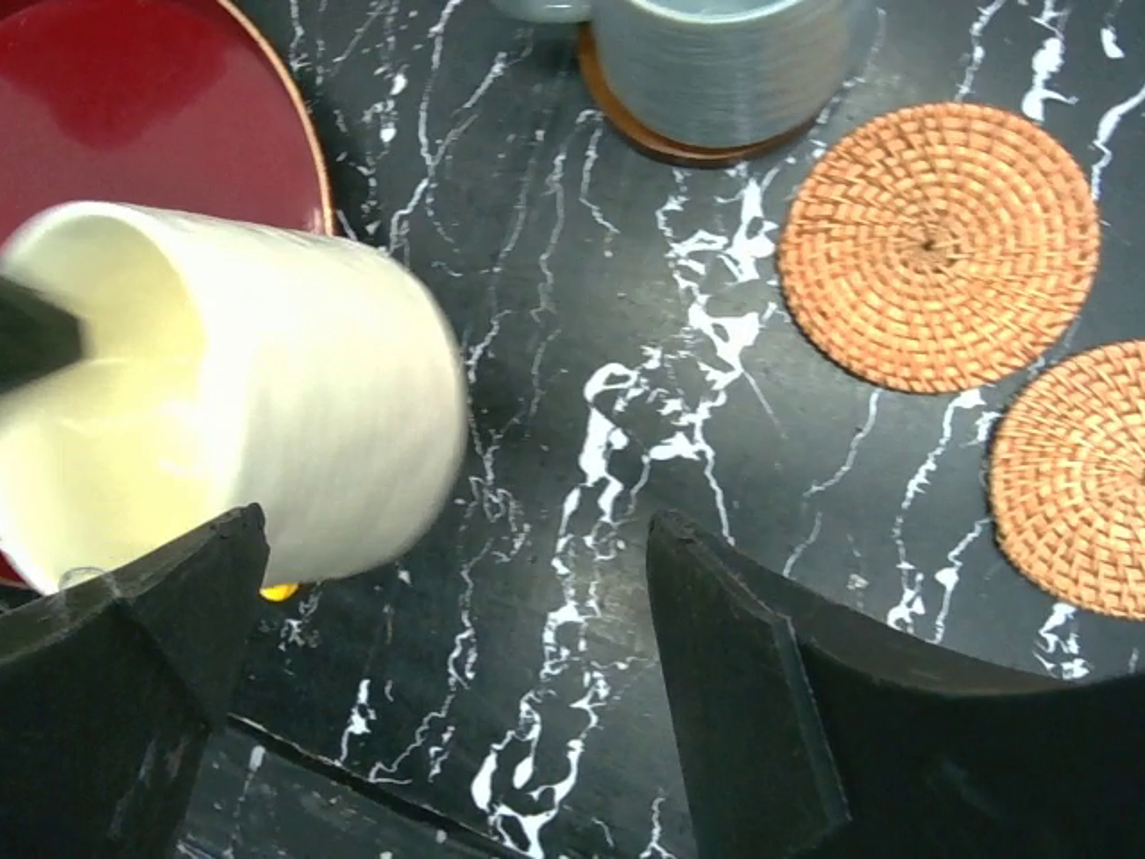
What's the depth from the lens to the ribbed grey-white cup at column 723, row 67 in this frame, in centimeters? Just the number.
23.5
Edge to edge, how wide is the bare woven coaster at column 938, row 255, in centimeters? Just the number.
10.7
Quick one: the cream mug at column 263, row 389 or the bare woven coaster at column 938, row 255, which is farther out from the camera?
bare woven coaster
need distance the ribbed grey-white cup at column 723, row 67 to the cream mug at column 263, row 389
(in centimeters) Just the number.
17.5
